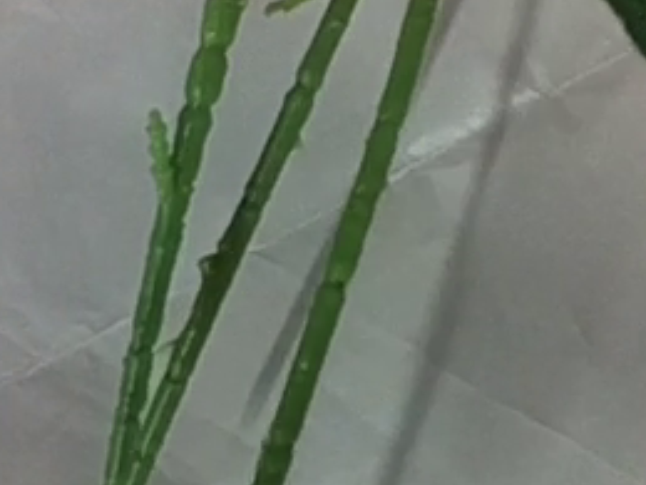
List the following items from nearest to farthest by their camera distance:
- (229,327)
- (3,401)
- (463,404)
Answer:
(463,404)
(229,327)
(3,401)

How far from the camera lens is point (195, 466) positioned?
0.218 m

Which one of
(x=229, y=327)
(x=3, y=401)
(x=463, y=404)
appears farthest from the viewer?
(x=3, y=401)

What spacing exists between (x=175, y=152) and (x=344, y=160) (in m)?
0.050

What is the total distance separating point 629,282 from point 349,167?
7.2cm

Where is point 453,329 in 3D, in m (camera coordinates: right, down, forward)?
(0.030, 0.020, 0.193)

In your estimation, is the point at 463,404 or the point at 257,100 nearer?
the point at 463,404

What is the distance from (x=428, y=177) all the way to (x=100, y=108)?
103 millimetres

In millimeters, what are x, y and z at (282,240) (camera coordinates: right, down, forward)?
(-10, -1, 214)

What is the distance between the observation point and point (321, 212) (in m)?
0.210

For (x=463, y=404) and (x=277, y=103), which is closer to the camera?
(x=463, y=404)

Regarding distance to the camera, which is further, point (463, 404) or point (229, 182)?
point (229, 182)

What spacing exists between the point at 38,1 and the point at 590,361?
7.87 inches

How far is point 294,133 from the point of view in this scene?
0.215 meters

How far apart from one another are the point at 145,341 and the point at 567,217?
11.6 centimetres

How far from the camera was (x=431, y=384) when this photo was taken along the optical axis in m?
0.194

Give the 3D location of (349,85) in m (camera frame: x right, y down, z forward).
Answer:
(0.006, -0.039, 0.210)

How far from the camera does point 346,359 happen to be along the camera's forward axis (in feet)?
0.666

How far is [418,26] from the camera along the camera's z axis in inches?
8.03

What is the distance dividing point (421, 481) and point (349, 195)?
0.070m

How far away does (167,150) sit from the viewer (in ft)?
0.759

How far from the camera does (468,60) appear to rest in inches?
7.78

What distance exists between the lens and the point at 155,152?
23.3cm
